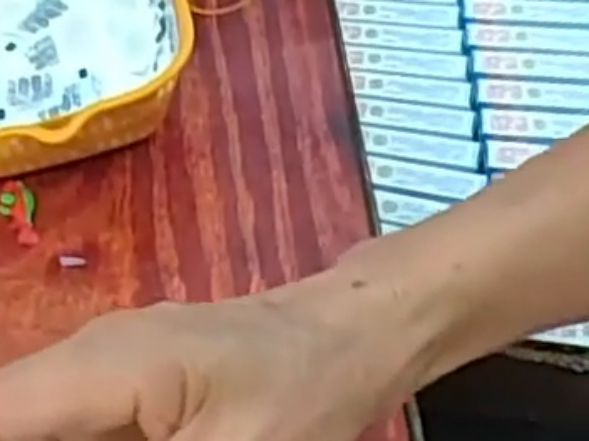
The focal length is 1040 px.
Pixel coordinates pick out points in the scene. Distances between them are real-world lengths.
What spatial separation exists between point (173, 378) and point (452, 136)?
39.1 cm

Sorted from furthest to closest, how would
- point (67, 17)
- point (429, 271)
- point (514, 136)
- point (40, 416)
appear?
point (514, 136) > point (67, 17) > point (429, 271) > point (40, 416)

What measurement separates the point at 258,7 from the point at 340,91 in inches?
2.90

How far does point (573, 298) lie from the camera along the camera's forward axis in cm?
32.5

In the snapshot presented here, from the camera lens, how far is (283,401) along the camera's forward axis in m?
0.274

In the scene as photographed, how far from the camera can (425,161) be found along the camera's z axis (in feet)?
2.005

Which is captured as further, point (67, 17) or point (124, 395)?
point (67, 17)

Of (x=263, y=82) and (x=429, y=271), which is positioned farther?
(x=263, y=82)

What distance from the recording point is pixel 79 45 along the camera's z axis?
47.9 centimetres

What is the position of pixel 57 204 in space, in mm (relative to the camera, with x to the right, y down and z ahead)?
(-110, -7, 478)

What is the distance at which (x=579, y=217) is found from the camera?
0.317 m

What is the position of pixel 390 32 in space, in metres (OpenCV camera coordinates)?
(0.062, -0.122, 0.670)

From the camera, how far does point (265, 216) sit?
47.5 cm

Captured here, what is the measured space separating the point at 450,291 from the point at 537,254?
30 mm

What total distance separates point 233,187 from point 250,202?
0.012m

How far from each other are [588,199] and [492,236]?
33mm

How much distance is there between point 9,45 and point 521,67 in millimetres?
318

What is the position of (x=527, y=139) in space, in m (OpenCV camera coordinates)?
(0.135, -0.048, 0.611)

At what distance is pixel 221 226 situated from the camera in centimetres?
47.2

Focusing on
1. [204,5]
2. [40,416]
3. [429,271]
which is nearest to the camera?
[40,416]

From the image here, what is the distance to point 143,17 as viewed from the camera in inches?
19.22

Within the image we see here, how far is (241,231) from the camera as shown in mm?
471

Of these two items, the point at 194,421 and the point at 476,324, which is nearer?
the point at 194,421
